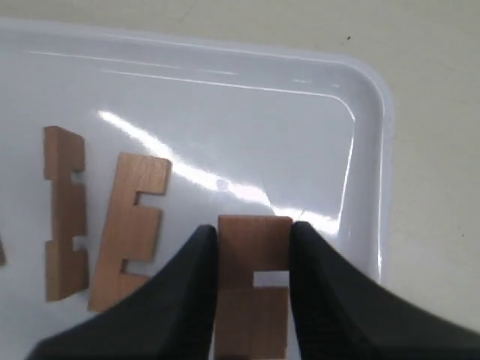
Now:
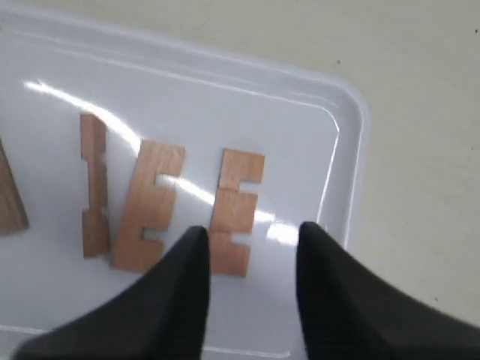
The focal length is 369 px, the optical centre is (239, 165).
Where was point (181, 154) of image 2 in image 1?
[166, 167]
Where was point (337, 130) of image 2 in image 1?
[353, 120]
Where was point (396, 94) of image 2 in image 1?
[428, 71]
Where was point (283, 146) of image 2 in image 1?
[288, 147]
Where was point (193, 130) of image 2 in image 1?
[179, 138]
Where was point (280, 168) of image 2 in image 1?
[285, 173]
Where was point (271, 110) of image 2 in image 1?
[269, 107]
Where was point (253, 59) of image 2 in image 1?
[242, 51]
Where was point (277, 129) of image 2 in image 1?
[278, 128]
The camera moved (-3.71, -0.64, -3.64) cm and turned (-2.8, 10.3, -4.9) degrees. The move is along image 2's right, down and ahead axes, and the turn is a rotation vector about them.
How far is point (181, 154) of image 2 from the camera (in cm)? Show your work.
In image 1: (166, 167)
Lens distortion: small
Without the rotation = (166, 167) rotated by (2.8, -10.3, 4.9) degrees = (95, 139)
Shift in x = 95 - 181 = -86 px
Pixels from centre = 95 - 239 = -144 px
Depth = (focal length · move right - pixels from centre · move ahead) / shift = (369 · (-3.71) - (-144) · (-3.64)) / (-86) = (-1368.99 - 524.16) / (-86) = -1893.15 / (-86) = 22.0 cm
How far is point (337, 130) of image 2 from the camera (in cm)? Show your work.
In image 1: (353, 120)
Lens distortion: small
Without the rotation = (353, 120) rotated by (2.8, -10.3, 4.9) degrees = (288, 110)
Shift in x = 288 - 337 = -49 px
Pixels from centre = 288 - 239 = 49 px
Depth = (focal length · move right - pixels from centre · move ahead) / shift = (369 · (-3.71) - 49 · (-3.64)) / (-49) = (-1368.99 - (-178.36)) / (-49) = -1190.63 / (-49) = 24.3 cm
